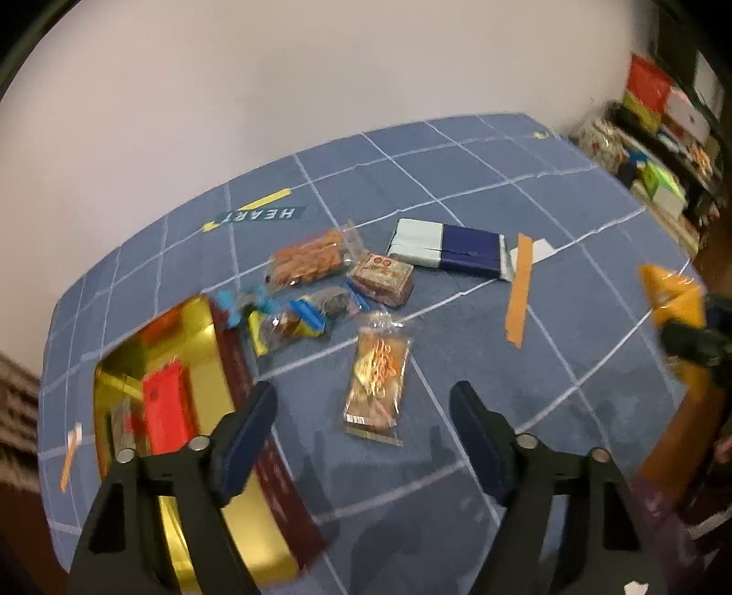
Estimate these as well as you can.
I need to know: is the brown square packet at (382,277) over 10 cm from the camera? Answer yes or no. yes
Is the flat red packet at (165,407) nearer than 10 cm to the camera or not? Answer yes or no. no
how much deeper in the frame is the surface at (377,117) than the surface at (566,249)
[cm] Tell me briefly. Depth difference is 16.0 cm.
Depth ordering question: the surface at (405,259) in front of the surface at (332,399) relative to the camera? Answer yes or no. no
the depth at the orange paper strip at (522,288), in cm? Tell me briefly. Somewhere near 23.9 cm.
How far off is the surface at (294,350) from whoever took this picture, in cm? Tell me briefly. Its depth is about 23.6 cm.
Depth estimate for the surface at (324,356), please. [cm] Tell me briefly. The surface at (324,356) sits about 23.0 cm away.
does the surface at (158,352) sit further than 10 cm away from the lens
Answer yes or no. yes
